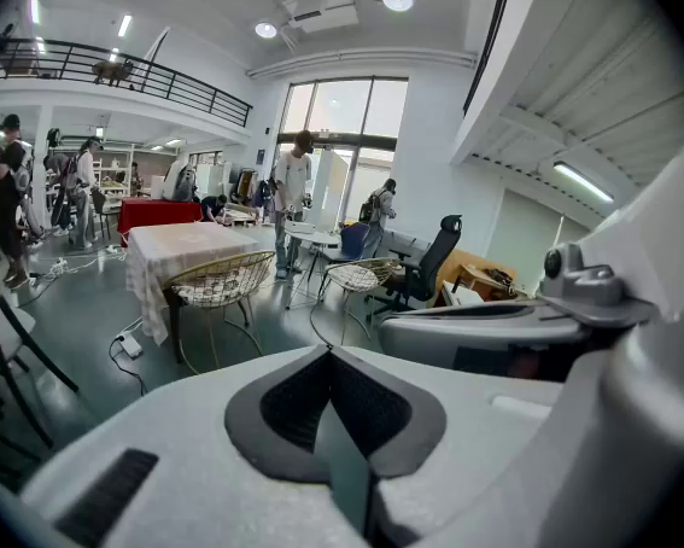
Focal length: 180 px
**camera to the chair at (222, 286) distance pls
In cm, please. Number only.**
82.1

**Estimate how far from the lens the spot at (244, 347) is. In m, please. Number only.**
1.079

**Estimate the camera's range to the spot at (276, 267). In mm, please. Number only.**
2169

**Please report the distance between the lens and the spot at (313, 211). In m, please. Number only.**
3.419

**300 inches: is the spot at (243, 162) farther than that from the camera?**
no

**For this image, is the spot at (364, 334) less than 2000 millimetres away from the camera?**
yes

